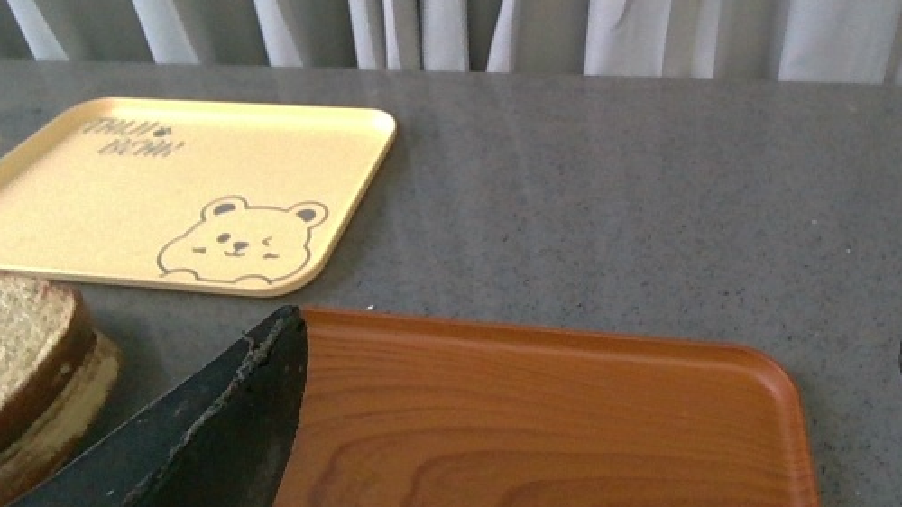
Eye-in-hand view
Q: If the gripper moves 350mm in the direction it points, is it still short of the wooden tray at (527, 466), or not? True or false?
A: False.
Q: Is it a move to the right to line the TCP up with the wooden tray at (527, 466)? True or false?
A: False.
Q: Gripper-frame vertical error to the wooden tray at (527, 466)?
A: 231mm down.
